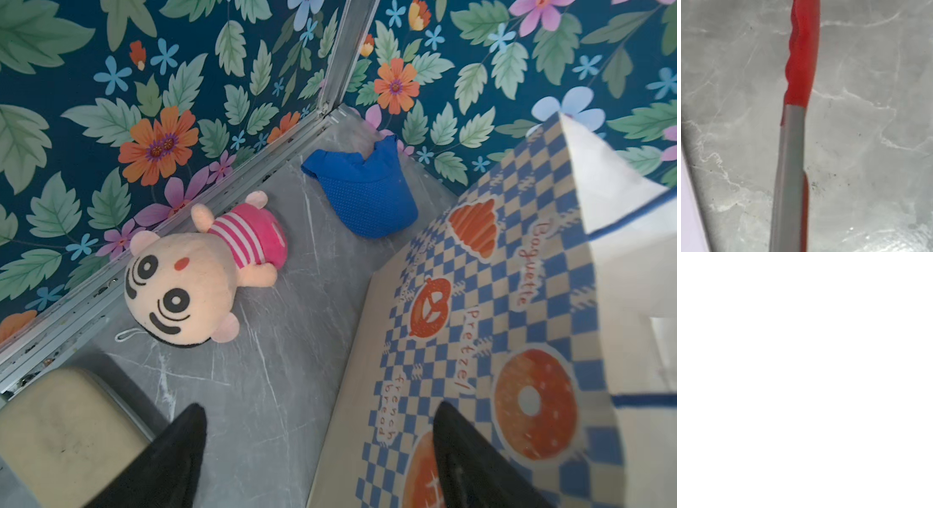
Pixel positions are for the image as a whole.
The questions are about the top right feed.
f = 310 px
The surface at (839, 163) lies at roughly 9.2 inches from the camera.
The surface at (781, 30) is at a depth of 9.0 inches.
The surface at (899, 54) and the surface at (844, 28) are 1.5 inches apart.
The scene depth at the surface at (844, 28) is 9.2 inches.
The surface at (723, 82) appears at a camera distance of 8.9 inches.
